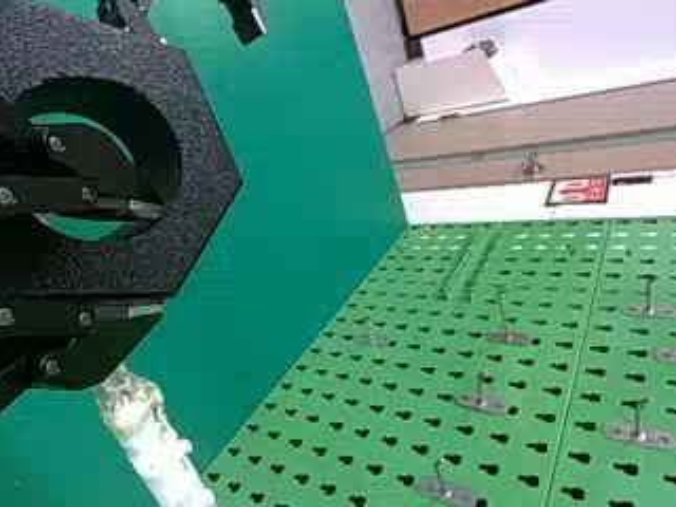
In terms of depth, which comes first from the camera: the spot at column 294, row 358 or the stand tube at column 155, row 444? the stand tube at column 155, row 444
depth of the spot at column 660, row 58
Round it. around 2.2 m
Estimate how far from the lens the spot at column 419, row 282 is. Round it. around 1.0 m
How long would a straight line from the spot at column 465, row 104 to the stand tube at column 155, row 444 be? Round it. around 2.6 m
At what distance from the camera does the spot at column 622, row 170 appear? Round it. around 1.6 m
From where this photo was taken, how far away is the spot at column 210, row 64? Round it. around 0.8 m
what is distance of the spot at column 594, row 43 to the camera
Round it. around 2.3 m
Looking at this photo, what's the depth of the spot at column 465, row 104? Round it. around 2.6 m
